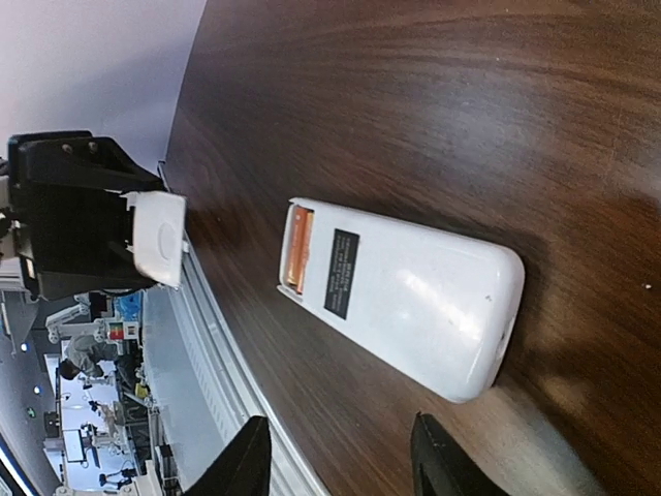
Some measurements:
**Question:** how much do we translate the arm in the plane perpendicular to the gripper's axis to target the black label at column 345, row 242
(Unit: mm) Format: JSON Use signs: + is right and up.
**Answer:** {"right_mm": 2, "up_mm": 29}

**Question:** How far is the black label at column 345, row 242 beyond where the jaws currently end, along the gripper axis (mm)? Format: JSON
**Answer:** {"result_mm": 73}

